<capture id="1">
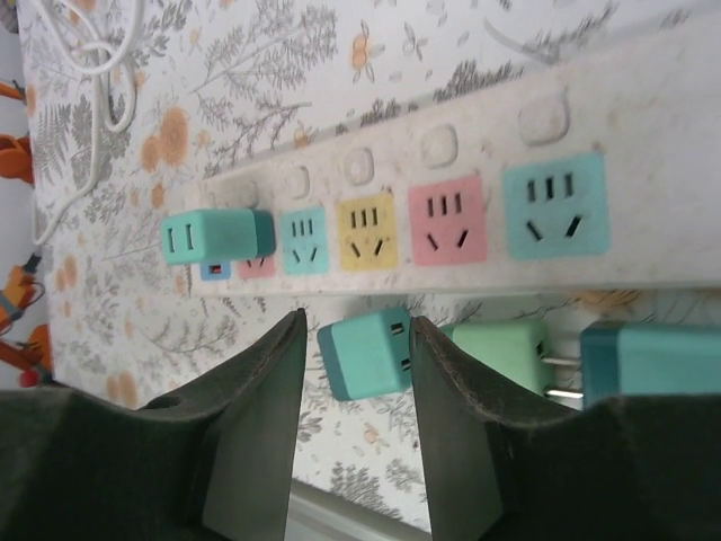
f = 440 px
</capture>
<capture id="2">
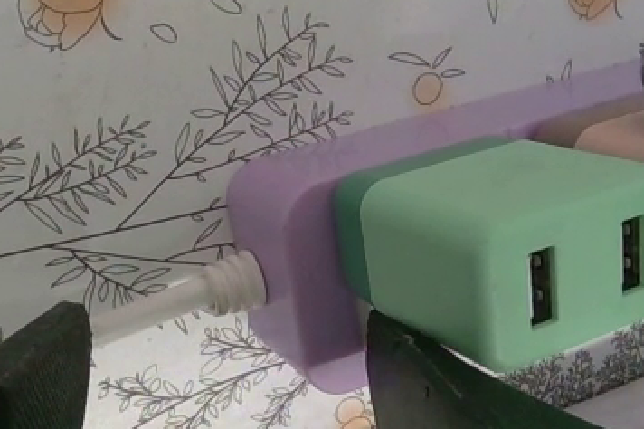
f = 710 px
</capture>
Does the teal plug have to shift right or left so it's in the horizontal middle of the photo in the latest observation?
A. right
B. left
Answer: B
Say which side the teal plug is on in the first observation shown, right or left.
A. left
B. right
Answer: A
